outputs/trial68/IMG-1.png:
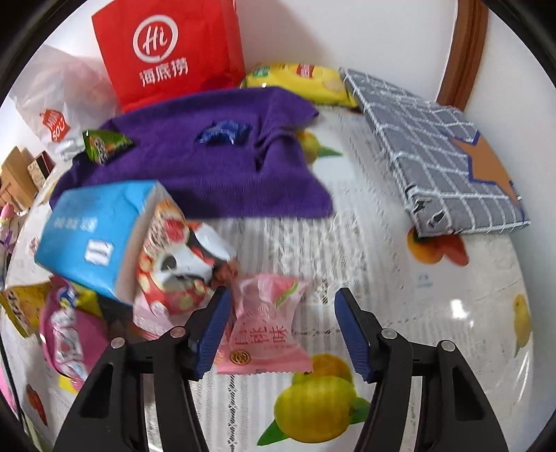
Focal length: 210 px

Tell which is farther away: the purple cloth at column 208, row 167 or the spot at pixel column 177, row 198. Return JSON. {"result": "purple cloth at column 208, row 167"}
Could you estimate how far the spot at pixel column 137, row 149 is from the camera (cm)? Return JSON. {"result_cm": 24.4}
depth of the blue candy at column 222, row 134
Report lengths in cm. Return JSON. {"result_cm": 21.2}
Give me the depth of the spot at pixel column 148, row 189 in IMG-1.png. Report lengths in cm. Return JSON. {"result_cm": 12.5}
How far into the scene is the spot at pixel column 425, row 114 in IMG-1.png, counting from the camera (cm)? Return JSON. {"result_cm": 27.0}
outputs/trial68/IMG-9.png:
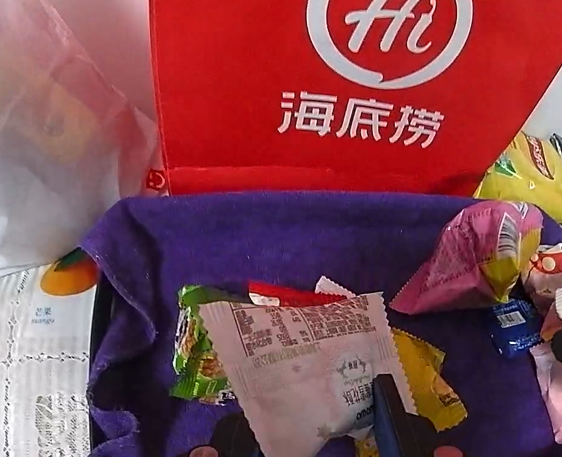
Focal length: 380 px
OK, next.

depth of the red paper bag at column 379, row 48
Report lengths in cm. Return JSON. {"result_cm": 16.9}
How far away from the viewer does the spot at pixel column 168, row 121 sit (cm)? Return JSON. {"result_cm": 19.2}
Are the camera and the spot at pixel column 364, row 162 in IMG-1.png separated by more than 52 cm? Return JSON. {"result": false}
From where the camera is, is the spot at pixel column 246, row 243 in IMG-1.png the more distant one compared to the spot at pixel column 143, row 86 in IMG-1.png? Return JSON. {"result": false}
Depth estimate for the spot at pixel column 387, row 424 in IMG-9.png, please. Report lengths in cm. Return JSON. {"result_cm": 8.2}
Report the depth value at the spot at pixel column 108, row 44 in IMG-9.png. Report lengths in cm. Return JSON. {"result_cm": 24.5}
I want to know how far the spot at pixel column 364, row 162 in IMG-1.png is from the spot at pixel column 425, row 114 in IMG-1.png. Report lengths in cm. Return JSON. {"result_cm": 21.8}
